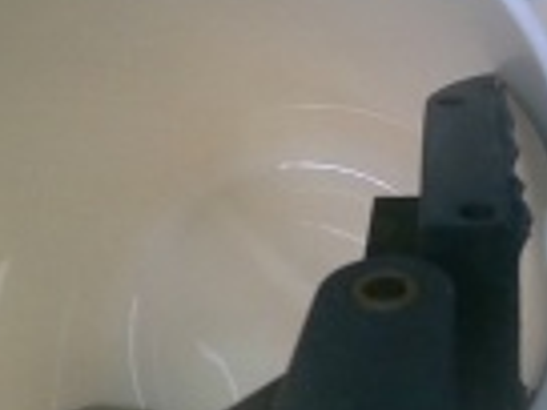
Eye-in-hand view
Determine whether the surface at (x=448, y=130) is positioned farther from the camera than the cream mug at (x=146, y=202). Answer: no
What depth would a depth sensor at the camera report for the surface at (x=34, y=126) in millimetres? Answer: 161 millimetres
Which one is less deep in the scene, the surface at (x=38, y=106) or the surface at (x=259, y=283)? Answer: the surface at (x=38, y=106)
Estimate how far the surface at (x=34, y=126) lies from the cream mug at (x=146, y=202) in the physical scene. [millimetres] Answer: 34 millimetres
